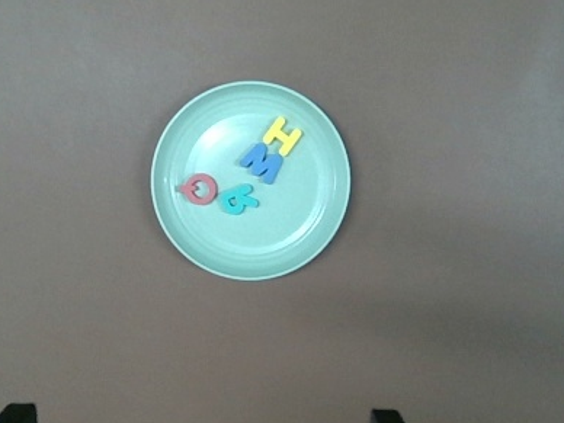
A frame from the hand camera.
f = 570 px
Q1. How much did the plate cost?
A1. I can't tell the plate's price from the photo.

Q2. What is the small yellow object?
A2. A letter H

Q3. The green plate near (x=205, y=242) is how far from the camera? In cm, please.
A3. 58.8 cm

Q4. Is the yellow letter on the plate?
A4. Yes, it is.

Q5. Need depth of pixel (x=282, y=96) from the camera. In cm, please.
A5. 56.5 cm

